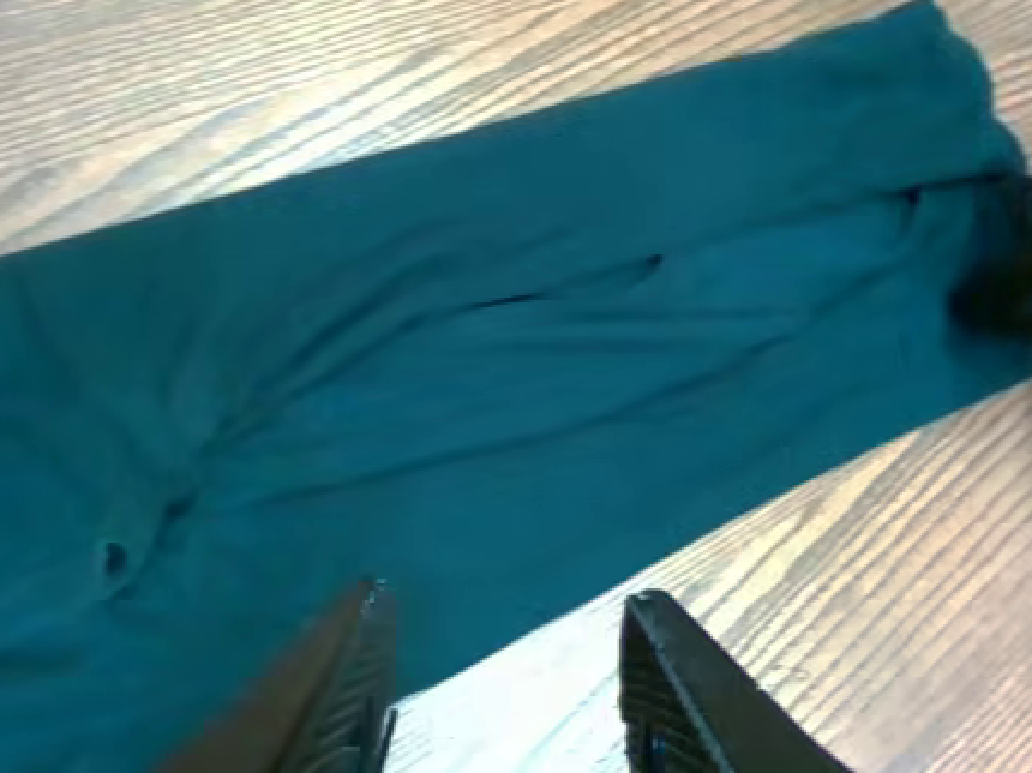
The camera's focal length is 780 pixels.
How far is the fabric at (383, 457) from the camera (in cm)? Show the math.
Physical span ≈ 21.8 cm
Opposite edges: (305, 177), (444, 676)
Span in pixels = √((444 − 305)² + (676 − 177)²) = 518 px
Depth = focal length × physical span ÷ span in pixels = 780 × 21.8 ÷ 518 = 32.8 cm
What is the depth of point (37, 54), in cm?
33.7
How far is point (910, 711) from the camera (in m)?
0.349
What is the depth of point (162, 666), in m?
0.278
